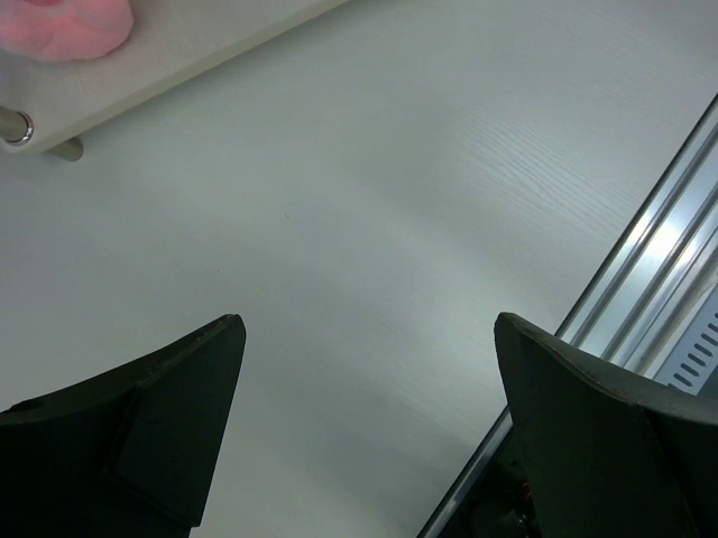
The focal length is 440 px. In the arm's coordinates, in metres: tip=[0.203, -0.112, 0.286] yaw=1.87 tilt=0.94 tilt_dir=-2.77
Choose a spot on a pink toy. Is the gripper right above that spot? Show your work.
Pink toy: pixel (48, 30)
Where the gripper would land: (399, 309)
Error right in the image ≈ -0.253 m
Error up in the image ≈ 0.210 m
Image right, in the arm's axes = (cos(yaw), sin(yaw)) = (cos(1.87), sin(1.87)) = (-0.295, 0.956)
Image up, in the arm's axes = (-sin(yaw), cos(yaw)) = (-0.956, -0.295)
Move = error right × image right + error up × image up = -0.253 × (-0.295, 0.956) + 0.210 × (-0.956, -0.295) = (-0.126, -0.304) m
Target = tip + move = (0.203, -0.112) + (-0.126, -0.304) = (0.077, -0.416) m
Distance to move = √((-0.126)² + (-0.304)²) = 0.329 m
Lined up (within 0.02 m)? 0.329 ≥ 0.02, so no
